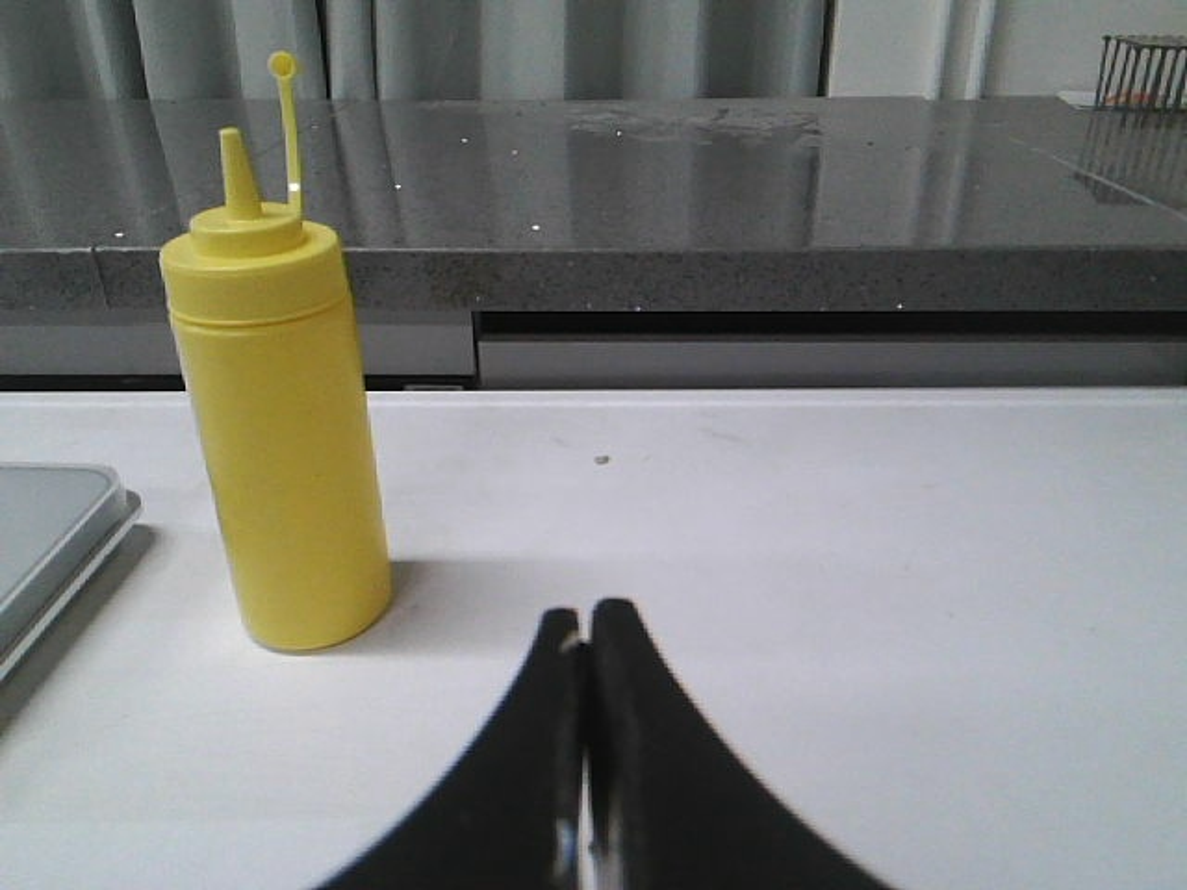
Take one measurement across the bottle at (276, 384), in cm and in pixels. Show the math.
Actual span ≈ 19.8 cm
Edges: (222, 131), (333, 643)
Apparent span = √((333 - 222)² + (643 - 131)²) = 524 px
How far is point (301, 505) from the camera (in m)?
0.339
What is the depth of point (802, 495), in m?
0.475
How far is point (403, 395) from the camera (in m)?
0.589
